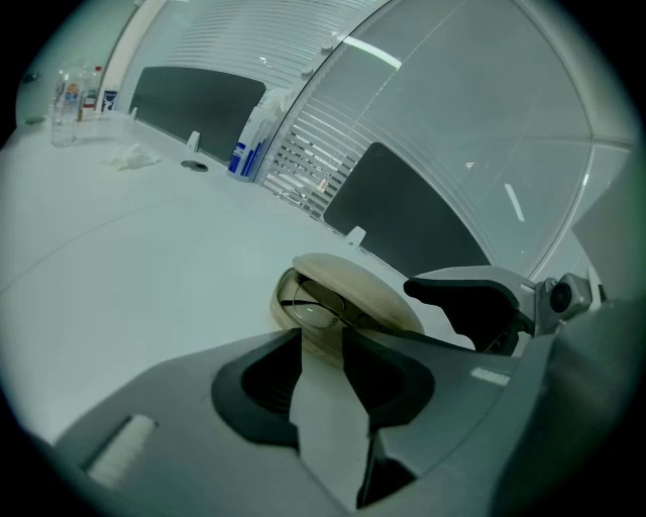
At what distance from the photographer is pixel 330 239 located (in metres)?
0.380

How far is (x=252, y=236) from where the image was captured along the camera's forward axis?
0.224 meters

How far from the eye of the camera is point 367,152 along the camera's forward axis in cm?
31.6

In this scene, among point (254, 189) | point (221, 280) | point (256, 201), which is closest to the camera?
point (221, 280)

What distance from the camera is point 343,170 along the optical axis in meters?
0.386

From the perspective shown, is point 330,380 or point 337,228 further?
point 337,228

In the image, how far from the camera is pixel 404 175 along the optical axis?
1.074 ft

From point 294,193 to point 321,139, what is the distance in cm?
16.8

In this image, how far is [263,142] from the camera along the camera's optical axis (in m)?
0.330

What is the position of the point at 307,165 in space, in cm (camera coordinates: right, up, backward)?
(-4.2, 24.9, -39.0)

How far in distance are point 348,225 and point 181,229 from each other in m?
0.360

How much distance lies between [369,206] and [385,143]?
18.3cm

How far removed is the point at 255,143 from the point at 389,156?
1.069ft

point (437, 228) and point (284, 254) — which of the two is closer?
point (284, 254)

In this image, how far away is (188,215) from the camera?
0.172 metres

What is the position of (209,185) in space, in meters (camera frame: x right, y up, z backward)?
(-0.235, 0.144, -0.260)

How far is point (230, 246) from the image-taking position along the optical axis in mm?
182
